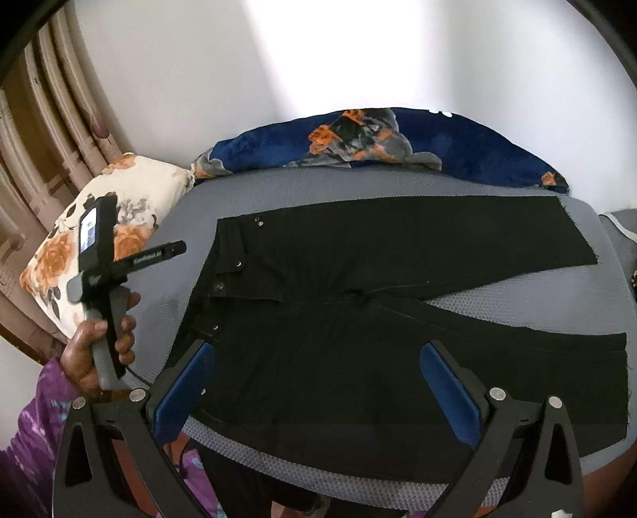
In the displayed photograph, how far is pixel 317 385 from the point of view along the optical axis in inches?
9.95

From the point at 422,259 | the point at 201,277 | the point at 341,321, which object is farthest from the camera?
the point at 201,277

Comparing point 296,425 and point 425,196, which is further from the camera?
point 425,196

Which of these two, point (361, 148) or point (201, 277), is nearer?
point (201, 277)

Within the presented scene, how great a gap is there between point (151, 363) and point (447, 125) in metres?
0.713

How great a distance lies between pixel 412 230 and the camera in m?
0.371

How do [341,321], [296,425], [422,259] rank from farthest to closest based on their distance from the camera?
1. [422,259]
2. [341,321]
3. [296,425]

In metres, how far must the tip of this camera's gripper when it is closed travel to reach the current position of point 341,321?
0.163

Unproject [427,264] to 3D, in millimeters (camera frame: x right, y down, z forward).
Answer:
(160, -8, 328)

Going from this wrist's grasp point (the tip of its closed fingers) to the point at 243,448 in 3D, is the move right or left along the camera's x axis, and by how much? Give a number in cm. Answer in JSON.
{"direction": "left", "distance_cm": 8.8}

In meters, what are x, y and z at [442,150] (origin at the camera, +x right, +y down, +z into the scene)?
(0.252, -0.238, 0.403)

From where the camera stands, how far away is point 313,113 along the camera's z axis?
523 mm

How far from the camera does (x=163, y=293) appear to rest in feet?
1.355

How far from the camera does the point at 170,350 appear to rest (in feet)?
1.090

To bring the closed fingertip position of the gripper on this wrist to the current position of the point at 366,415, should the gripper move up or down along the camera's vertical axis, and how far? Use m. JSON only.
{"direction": "down", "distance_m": 0.116}

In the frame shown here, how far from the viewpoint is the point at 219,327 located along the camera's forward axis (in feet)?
1.077

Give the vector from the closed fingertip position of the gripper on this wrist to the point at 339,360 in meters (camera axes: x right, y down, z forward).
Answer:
(0.024, 0.065, 0.135)

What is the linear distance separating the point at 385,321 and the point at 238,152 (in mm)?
537

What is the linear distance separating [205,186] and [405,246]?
0.569m

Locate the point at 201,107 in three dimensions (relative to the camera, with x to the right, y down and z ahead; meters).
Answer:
(-0.345, -0.486, 0.557)

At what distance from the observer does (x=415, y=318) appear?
0.274m

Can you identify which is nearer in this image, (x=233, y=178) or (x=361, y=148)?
(x=361, y=148)

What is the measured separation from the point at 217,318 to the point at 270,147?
1.347 feet

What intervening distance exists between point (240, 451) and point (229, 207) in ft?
1.589

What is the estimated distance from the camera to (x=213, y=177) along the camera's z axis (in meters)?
0.631

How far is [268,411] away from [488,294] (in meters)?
0.323

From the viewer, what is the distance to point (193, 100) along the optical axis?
53.4 cm
